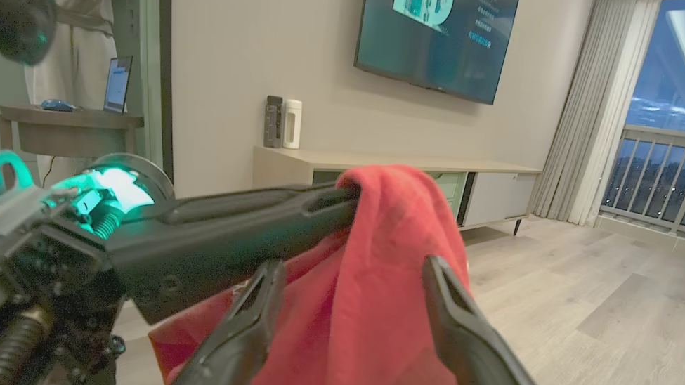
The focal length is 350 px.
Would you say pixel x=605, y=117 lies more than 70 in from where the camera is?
Yes.

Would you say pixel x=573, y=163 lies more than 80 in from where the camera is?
Yes.

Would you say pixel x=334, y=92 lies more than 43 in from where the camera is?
Yes.

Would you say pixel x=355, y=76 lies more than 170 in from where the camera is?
No.

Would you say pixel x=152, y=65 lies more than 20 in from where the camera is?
Yes.

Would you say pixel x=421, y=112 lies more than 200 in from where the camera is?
No.

